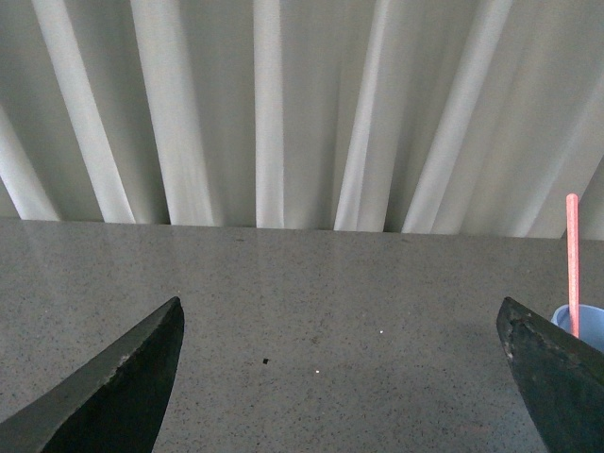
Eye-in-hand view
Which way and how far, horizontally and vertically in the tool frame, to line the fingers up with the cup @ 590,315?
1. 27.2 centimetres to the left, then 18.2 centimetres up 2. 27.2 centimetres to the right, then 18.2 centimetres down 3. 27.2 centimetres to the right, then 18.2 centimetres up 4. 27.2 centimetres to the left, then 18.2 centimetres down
2.
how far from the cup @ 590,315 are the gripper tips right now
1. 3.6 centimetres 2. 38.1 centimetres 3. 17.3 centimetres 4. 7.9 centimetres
2.
